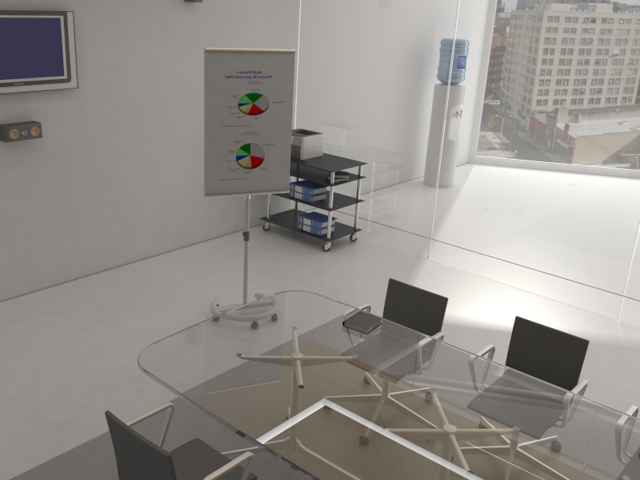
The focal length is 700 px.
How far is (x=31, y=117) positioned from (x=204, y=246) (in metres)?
2.22

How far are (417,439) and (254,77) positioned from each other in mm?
2960

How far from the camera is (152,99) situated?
20.6 ft

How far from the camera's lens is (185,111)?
661cm

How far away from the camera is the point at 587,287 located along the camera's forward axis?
20.0 ft

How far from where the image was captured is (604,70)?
5.61m

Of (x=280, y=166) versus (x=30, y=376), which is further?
(x=280, y=166)

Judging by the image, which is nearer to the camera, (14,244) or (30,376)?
(30,376)

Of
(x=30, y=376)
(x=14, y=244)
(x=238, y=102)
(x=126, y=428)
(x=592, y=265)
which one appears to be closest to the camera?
(x=126, y=428)

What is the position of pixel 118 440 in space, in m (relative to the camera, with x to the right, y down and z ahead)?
(-0.85, 0.84, 2.92)

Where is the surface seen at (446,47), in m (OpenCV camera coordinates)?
(1.15, -1.75, 6.44)

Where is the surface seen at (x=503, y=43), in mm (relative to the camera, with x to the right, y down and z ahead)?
(1580, -1693, 6086)

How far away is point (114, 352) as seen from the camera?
4.97m

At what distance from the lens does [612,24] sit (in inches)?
216

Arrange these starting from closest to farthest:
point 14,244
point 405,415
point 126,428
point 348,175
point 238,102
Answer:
point 126,428 < point 405,415 < point 238,102 < point 14,244 < point 348,175

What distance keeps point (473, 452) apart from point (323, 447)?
0.63m

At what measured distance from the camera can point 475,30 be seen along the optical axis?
6223 mm

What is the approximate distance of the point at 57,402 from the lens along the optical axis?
14.3 ft

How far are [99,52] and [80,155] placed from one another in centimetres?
86

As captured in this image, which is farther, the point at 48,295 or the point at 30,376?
the point at 48,295

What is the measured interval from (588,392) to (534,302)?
148cm

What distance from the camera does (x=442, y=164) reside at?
6.74 metres

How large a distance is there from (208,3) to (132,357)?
341 cm
